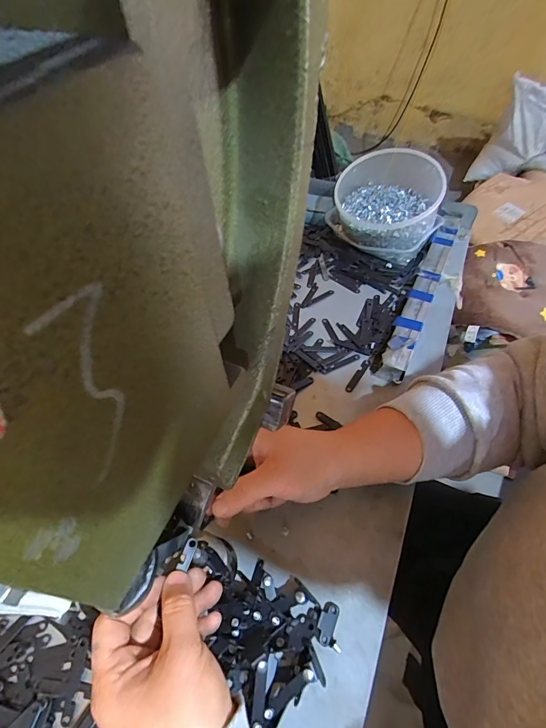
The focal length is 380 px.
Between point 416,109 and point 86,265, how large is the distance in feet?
9.448

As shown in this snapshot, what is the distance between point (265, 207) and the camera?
155mm

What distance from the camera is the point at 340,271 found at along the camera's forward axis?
558 mm

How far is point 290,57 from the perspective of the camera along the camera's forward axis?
121 millimetres

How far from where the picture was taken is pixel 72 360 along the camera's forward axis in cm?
7.1

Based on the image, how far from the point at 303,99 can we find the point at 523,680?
33.5 cm

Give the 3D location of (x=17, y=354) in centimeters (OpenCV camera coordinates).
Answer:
(-4.1, -0.1, 6.0)

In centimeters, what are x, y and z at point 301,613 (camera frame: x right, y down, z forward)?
(2.3, 20.3, 30.7)

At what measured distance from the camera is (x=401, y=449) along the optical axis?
31.4 centimetres

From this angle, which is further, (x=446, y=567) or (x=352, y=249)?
(x=352, y=249)

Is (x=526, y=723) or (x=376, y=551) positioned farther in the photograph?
(x=376, y=551)

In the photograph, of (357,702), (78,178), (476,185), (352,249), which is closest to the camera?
(78,178)

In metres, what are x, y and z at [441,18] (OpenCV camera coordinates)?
(0.781, -1.604, 1.748)

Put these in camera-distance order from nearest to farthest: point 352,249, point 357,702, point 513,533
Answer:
point 357,702, point 513,533, point 352,249

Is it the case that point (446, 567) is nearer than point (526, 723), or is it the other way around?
point (526, 723)

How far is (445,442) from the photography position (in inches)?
12.49

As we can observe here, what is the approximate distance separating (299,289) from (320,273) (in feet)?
0.163

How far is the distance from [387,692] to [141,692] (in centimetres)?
50.3

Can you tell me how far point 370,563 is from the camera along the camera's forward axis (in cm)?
32.5

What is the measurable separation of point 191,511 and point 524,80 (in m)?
2.282

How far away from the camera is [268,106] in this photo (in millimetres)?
134

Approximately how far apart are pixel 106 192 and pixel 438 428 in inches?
12.42

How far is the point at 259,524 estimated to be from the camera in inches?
13.65
